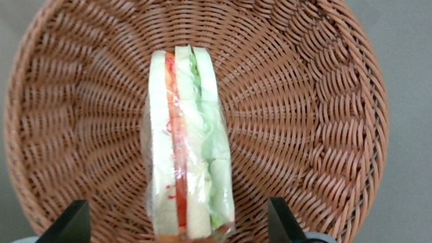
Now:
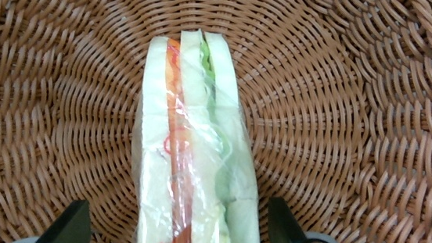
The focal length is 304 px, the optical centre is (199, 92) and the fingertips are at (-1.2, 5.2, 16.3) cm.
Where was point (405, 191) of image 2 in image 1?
[341, 160]
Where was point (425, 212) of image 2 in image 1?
[352, 174]
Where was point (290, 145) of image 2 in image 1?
[259, 131]
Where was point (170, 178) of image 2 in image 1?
[172, 146]
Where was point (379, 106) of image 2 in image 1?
[325, 99]
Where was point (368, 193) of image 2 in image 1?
[318, 165]
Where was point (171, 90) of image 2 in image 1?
[170, 90]
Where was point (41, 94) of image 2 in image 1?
[66, 97]
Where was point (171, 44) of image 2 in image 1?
[167, 56]
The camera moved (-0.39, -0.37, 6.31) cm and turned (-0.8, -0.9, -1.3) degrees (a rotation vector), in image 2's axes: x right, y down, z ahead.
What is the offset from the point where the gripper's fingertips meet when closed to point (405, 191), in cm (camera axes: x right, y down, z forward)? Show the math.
Match in image 1: (341, 160)
Lens distortion: small
Without the rotation = (341, 160) rotated by (0.8, 0.9, 1.3) degrees = (345, 159)
Parallax in x = 345 - 405 = -60 px
Pixels from centre = 345 - 199 = 146 px
Depth = (focal length · move right - pixels from centre · move ahead) / parallax = (304 · (-0.39) - 146 · 6.31) / (-60) = (-118.56 - 921.26) / (-60) = -1039.82 / (-60) = 17.3 cm
Right of the camera = (x - centre x) · depth / focal length = (405 - 199) · 17.3 / 304 = 11.7 cm
Down from the camera = (y - centre y) · depth / focal length = (191 - 92) · 17.3 / 304 = 5.6 cm
Offset = (right, down, depth) - fingertips = (11.7, 5.6, 17.3) - (-1.2, 5.2, 16.3) = (12.9, 0.4, 1.0) cm
Between the fingers? no
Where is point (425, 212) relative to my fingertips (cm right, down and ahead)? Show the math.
Match in image 1: (352, 174)
Lens distortion: small
Without the rotation = (352, 174) rotated by (0.8, 0.9, 1.3) degrees = (356, 174)
Parallax in x = 356 - 425 = -69 px
Pixels from centre = 356 - 199 = 157 px
Depth = (focal length · move right - pixels from centre · move ahead) / parallax = (304 · (-0.39) - 157 · 6.31) / (-69) = (-118.56 - 990.67) / (-69) = -1109.23 / (-69) = 16.1 cm
Right of the camera = (x - centre x) · depth / focal length = (425 - 199) · 16.1 / 304 = 12.0 cm
Down from the camera = (y - centre y) · depth / focal length = (212 - 92) · 16.1 / 304 = 6.4 cm
Offset = (right, down, depth) - fingertips = (12.0, 6.4, 16.1) - (-1.2, 5.2, 16.3) = (13.2, 1.2, -0.2) cm
Between the fingers? no
